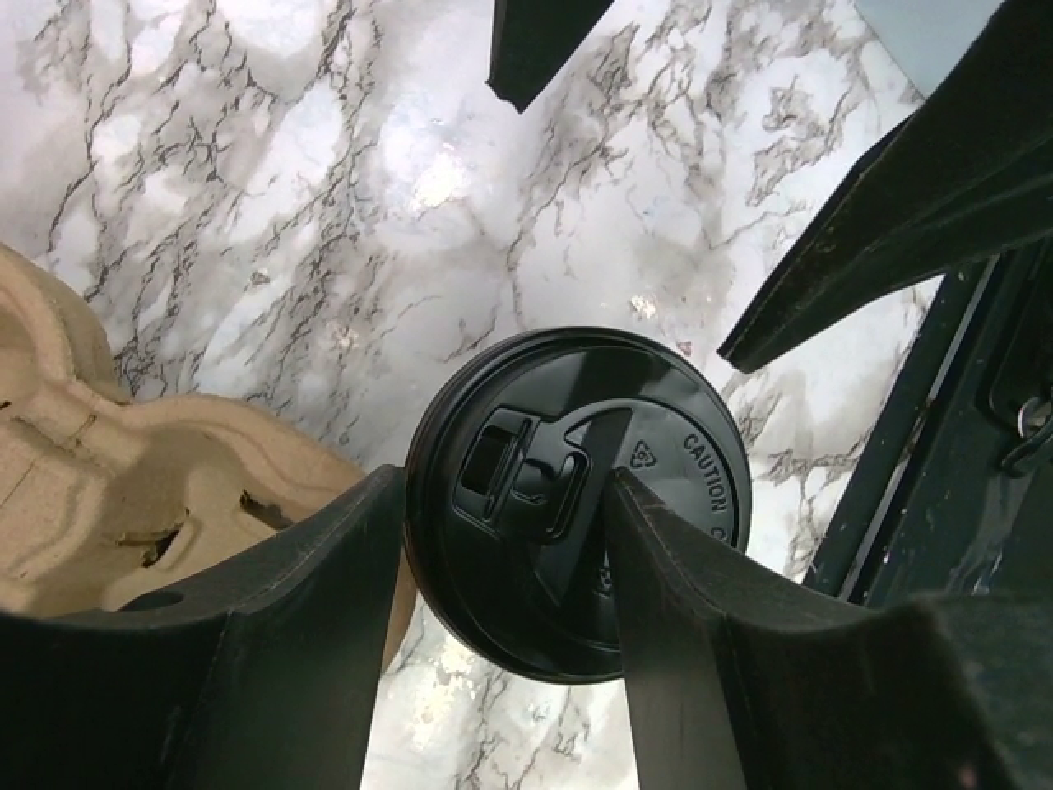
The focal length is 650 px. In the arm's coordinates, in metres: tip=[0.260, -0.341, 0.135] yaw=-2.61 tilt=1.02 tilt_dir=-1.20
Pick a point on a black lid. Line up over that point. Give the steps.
Black lid: at (520, 440)
Going straight down, the gripper lands at: (503, 484)
Offset right in the image ≈ 0.002 m
Offset up in the image ≈ 0.010 m
Image right, in the arm's axes = (cos(yaw), sin(yaw)) = (cos(-2.61), sin(-2.61)) = (-0.862, -0.507)
Image up, in the arm's axes = (-sin(yaw), cos(yaw)) = (0.507, -0.862)
Move = offset right · image right + offset up · image up = 0.002 · (-0.862, -0.507) + 0.010 · (0.507, -0.862) = (0.003, -0.010) m
New position = tip + move = (0.260, -0.341) + (0.003, -0.010) = (0.263, -0.351) m
Distance to move = √(0.003² + (-0.010)²) = 0.010 m
Lined up before the move (within 0.02 m)? 0.010 < 0.02, so yes
